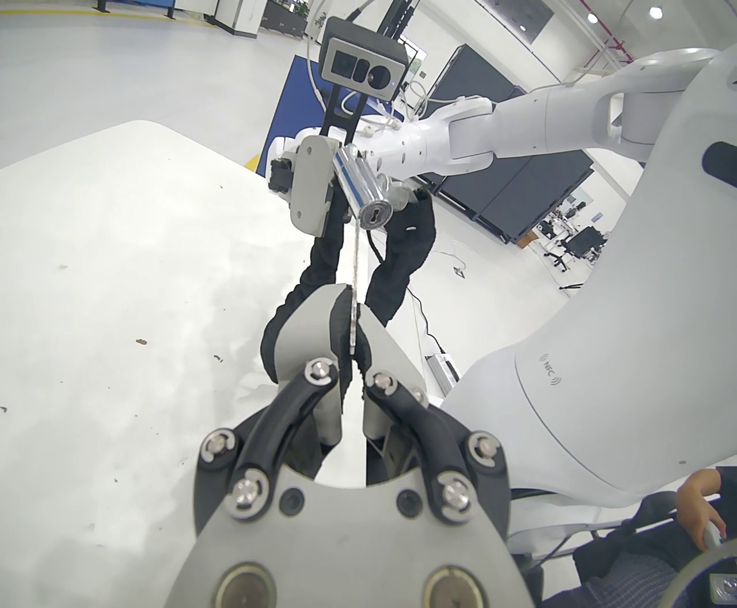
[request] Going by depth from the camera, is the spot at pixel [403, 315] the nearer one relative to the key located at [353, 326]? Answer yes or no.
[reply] no
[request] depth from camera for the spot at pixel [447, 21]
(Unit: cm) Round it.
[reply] That's 432 cm.
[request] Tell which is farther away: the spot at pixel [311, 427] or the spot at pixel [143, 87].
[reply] The spot at pixel [143, 87] is farther.
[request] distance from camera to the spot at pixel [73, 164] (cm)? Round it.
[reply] 40 cm from the camera.
